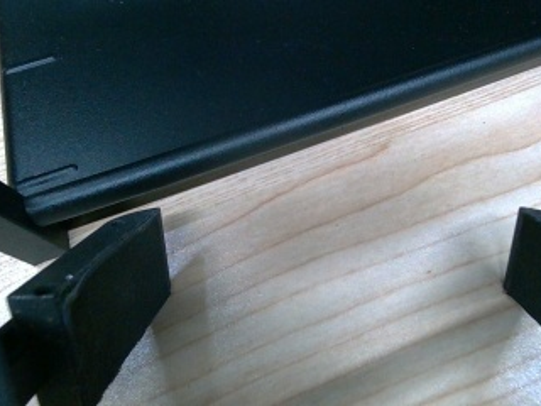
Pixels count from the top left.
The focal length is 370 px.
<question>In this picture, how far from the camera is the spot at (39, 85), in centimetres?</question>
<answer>17.7 centimetres.</answer>
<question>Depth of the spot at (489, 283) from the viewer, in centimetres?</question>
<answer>13.1 centimetres.</answer>
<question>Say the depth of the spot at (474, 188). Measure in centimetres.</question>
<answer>14.8 centimetres.</answer>
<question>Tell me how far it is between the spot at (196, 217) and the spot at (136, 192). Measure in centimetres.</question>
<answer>2.5 centimetres.</answer>
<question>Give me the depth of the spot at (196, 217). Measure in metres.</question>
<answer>0.154 metres.</answer>
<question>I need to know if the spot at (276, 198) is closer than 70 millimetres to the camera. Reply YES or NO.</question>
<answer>NO.</answer>
